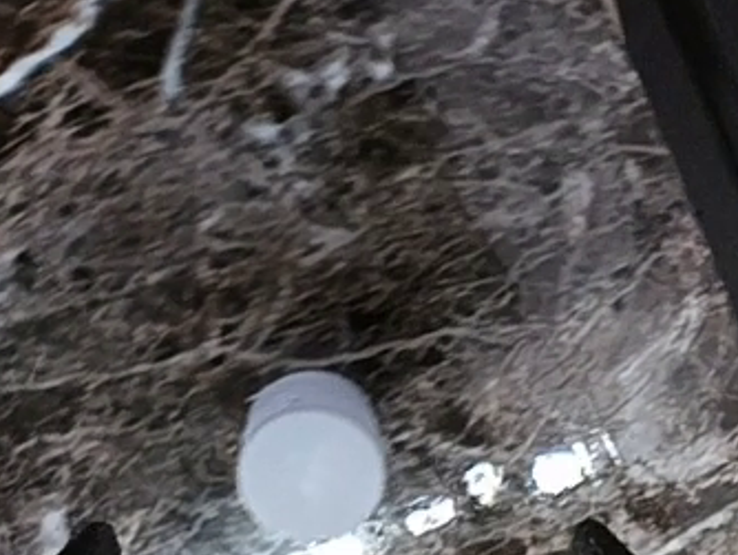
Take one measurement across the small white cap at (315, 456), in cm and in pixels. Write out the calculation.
Actual span ~ 2.3 cm
Edges: (237, 456), (385, 456)
Apparent span = 385 - 237 = 148 px
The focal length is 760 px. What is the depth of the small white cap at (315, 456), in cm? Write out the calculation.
Depth = focal length * actual span / apparent span = 760 * 2.3 / 148 = 11.8 cm
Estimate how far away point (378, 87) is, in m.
0.129
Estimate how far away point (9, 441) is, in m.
0.134
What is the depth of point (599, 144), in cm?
13.1
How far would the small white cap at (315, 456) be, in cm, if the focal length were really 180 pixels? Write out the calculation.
Depth = focal length * actual span / apparent span = 180 * 2.3 / 148 = 2.8 cm
